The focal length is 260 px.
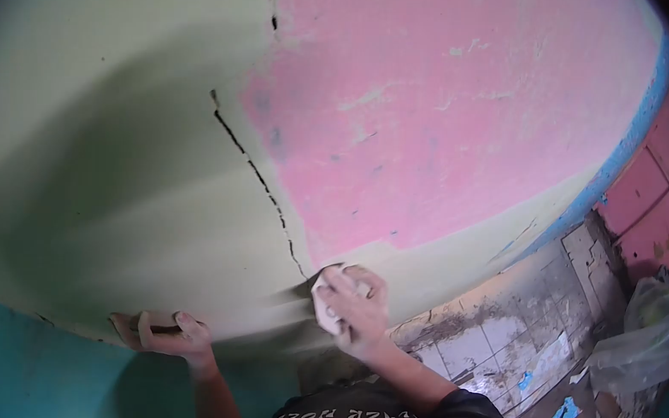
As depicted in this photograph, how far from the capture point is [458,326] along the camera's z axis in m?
1.294

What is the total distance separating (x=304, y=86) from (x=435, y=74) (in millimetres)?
83

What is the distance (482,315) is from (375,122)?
1.572 m

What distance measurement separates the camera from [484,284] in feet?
4.562

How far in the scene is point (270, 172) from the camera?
0.160m

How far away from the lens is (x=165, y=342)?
25.4cm

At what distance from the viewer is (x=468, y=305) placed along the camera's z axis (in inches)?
52.65

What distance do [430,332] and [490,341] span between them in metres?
0.392

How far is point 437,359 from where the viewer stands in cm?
122.3

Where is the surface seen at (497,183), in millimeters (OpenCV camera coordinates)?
(214, -38, 297)

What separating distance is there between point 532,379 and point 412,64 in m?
1.822

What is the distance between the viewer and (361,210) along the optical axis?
0.768ft

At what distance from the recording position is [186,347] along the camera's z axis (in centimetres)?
27.7

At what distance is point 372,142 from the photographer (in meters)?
0.170

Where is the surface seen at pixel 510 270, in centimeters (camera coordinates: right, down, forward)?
(117.4, 37.1, 142.0)

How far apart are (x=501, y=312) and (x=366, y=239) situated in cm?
150.0

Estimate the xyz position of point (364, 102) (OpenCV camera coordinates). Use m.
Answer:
(0.018, -0.061, 0.142)

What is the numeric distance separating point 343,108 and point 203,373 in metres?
0.436
